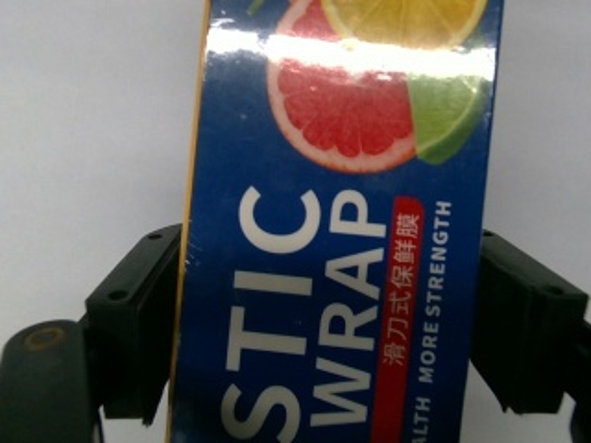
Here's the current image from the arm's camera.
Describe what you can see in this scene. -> A blue box of plastic wrap lies between the black jaws of a gripper, against a plain pale background. The box has large white lettering running along its length, a red strip with Chinese characters and pictures of citrus fruit. A bright band of glare crosses its upper part.
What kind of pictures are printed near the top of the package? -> Slices of citrus fruit are printed there, in red, yellow and green.
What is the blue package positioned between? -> It is between the two black jaws of the gripper.
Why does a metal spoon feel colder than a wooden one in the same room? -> Metal conducts heat away from your hand faster than wood does, so it feels colder at the same temperature.
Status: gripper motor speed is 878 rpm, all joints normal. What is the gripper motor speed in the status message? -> The gripper motor speed is 878 rpm.
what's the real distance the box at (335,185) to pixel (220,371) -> 37mm
